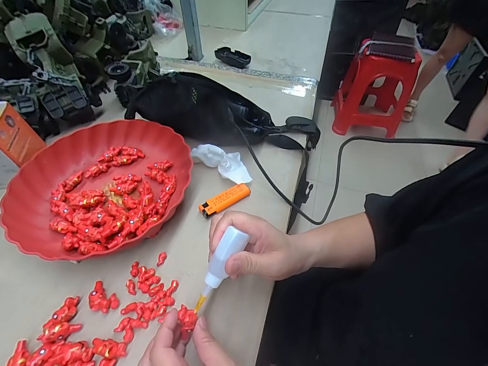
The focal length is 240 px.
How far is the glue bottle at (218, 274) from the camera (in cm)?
23.9
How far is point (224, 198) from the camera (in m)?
0.35
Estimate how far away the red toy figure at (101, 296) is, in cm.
27.4
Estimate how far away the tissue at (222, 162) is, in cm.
39.7
